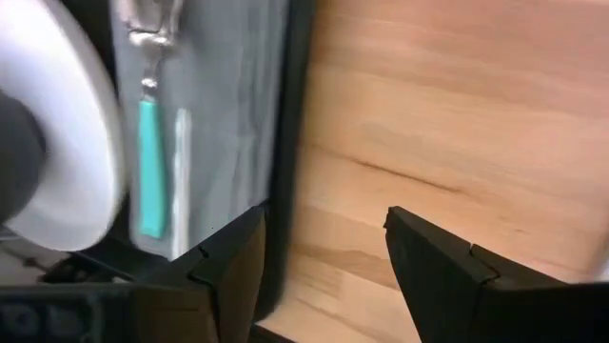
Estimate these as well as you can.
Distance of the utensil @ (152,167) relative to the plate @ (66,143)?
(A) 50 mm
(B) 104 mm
B
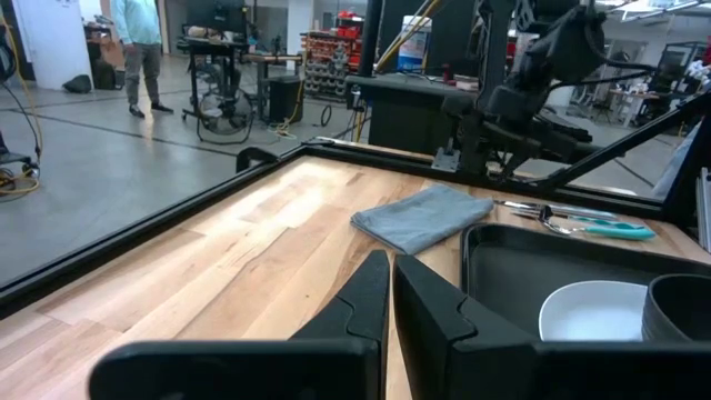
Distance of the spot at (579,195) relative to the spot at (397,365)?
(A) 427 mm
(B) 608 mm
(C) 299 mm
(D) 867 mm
B
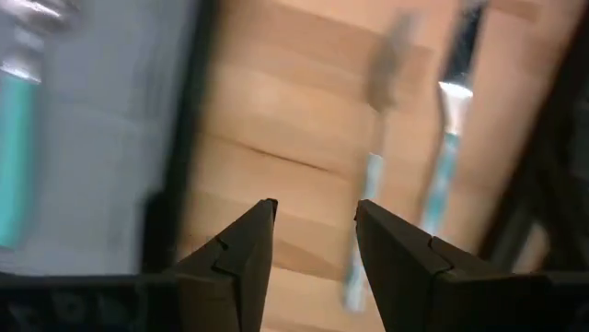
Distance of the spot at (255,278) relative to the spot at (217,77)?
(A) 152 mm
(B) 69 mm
A
